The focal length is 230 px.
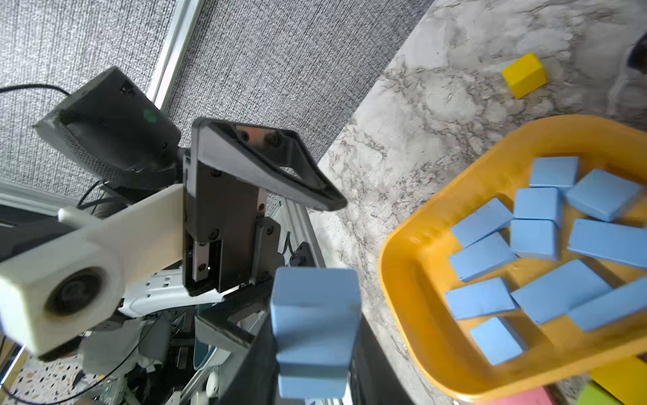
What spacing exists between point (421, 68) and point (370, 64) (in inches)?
7.38

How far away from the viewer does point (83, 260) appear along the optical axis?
0.09m

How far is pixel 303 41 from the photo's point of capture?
1.768 feet

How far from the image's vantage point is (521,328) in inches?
8.75

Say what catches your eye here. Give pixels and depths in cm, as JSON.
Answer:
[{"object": "long blue block", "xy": [314, 316], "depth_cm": 7.3}, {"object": "yellow tray", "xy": [396, 267], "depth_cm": 31.3}]

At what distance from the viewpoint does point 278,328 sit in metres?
0.08

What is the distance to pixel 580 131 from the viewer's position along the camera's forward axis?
0.20m

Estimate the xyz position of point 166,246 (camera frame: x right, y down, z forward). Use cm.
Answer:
(-9.5, 3.0, 14.5)

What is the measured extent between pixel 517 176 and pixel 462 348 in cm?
19.1

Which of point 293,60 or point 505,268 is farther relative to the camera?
point 293,60

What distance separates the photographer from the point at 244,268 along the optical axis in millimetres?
182

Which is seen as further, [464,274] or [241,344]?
[464,274]

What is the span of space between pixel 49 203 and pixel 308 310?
865 mm

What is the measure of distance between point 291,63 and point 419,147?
368mm

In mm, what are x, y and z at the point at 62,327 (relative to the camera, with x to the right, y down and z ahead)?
(-103, 50, 93)

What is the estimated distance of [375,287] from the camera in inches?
14.69

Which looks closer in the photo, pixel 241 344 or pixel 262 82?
pixel 241 344

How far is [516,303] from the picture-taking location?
0.22 metres
